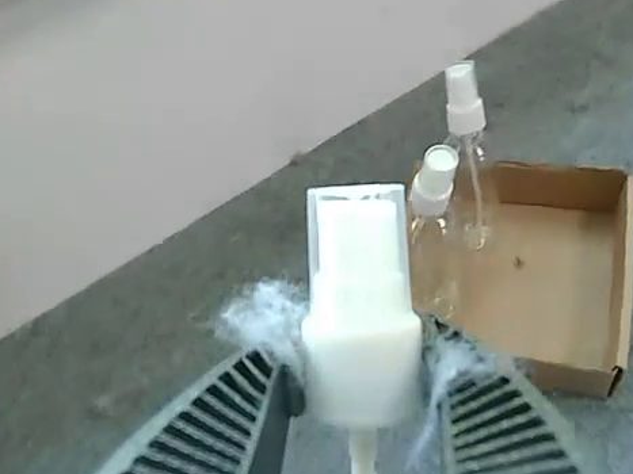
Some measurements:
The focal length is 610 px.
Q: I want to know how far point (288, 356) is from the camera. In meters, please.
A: 0.117
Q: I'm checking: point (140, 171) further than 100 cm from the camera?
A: no
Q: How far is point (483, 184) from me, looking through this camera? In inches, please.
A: 17.6
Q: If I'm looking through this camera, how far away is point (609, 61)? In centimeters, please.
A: 56.3
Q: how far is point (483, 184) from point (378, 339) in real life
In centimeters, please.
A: 35.9
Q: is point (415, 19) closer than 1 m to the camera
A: yes
